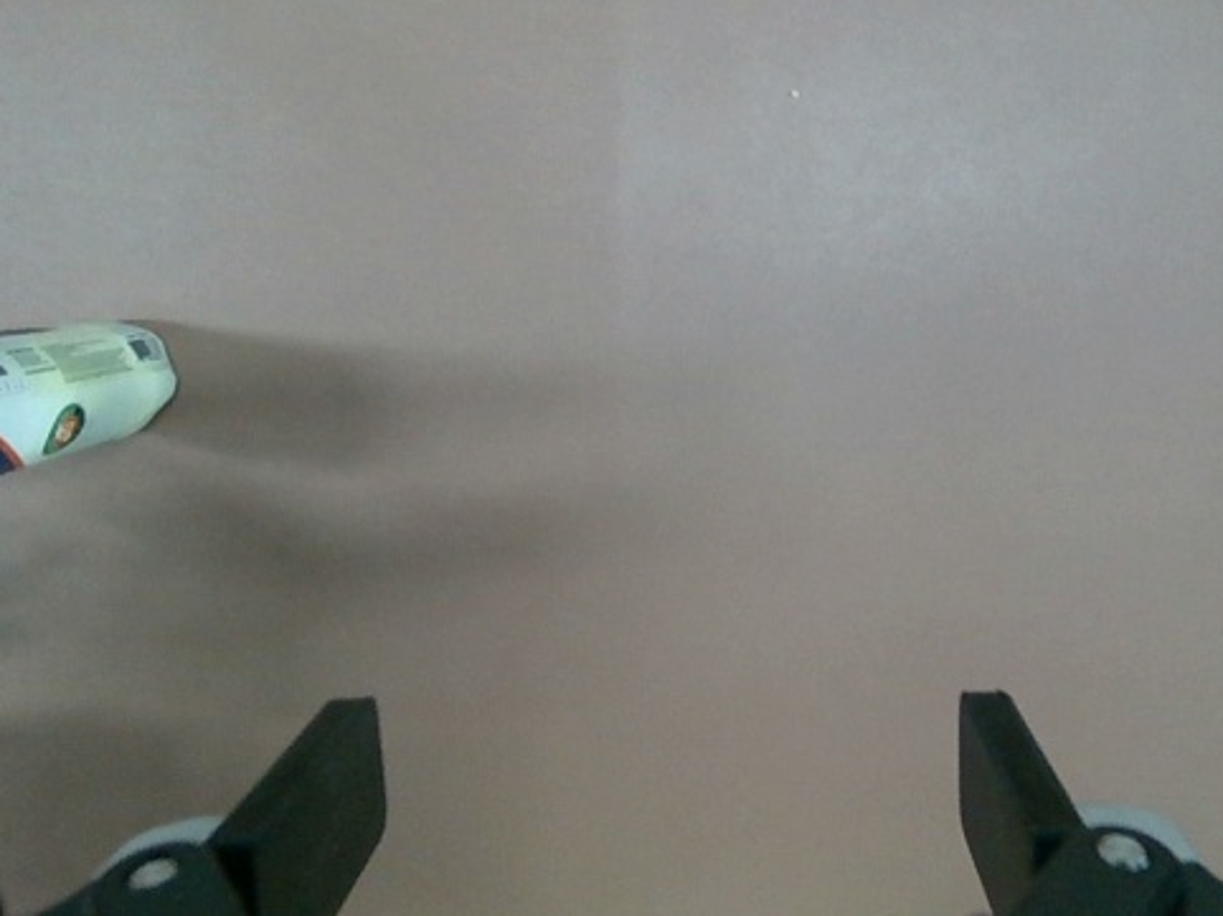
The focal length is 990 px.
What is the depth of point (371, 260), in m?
0.620
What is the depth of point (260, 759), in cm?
64.9
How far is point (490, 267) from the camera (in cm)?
62.4
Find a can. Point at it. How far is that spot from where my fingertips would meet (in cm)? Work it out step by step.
Where the fingertips would meet: pixel (672, 711), depth ≈ 16.4 cm
Can: pixel (16, 399), depth ≈ 46.8 cm
Forward = object depth - fingertip depth = 46.8 - 16.4 = 30.4 cm
Right of the fingertips ≈ -33.6 cm
Down from the fingertips ≈ -3.8 cm
Straight-line distance = √(forward² + right² + down²) = √(30.4² + (-33.6)² + (-3.8)²) = 45.5 cm
